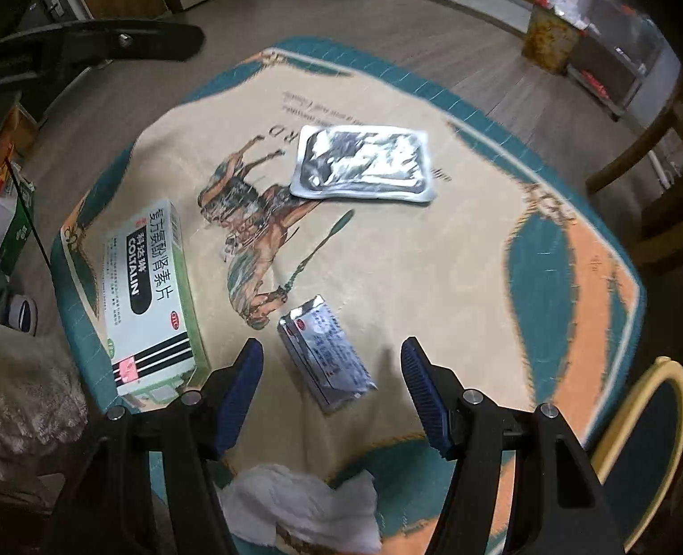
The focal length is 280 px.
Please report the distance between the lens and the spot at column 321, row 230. 169mm
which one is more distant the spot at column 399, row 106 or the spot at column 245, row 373 The spot at column 399, row 106
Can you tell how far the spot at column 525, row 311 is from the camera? 147mm
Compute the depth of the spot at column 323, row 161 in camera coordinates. 178mm
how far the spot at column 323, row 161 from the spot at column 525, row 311 169mm
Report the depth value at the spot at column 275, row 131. 197mm
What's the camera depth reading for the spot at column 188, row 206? 179mm
